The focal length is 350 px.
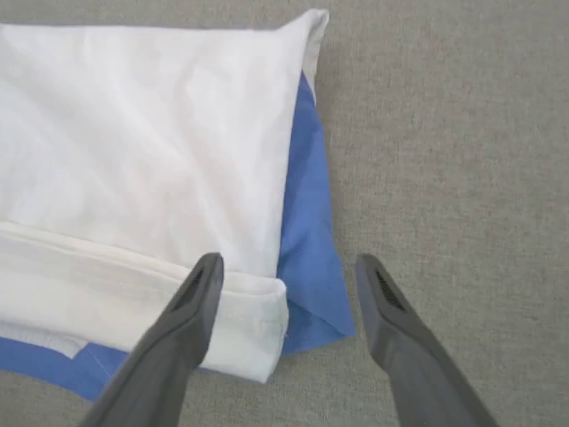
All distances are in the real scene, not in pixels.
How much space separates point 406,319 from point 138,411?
2.34 inches

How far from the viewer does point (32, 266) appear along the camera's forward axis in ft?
0.563

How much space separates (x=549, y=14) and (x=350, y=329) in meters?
0.230

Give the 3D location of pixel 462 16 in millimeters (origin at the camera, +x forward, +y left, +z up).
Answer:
(215, -112, 124)

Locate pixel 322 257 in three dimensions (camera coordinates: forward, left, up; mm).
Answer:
(154, -17, -20)

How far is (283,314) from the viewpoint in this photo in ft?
0.478

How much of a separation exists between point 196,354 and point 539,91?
217 mm

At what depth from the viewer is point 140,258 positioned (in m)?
0.163

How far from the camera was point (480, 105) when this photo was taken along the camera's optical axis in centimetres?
18.7

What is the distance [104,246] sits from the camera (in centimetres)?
16.6

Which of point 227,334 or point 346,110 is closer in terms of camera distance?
point 227,334

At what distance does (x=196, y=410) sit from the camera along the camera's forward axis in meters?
0.160

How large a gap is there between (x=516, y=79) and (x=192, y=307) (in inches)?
8.28

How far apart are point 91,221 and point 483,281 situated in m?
0.189

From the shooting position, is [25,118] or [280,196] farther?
[25,118]

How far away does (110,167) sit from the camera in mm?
180

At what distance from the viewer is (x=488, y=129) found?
181 mm

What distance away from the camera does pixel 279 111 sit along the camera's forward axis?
161 millimetres

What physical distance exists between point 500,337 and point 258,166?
13.3 cm

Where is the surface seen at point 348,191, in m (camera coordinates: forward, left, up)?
(0.179, -0.033, 0.011)
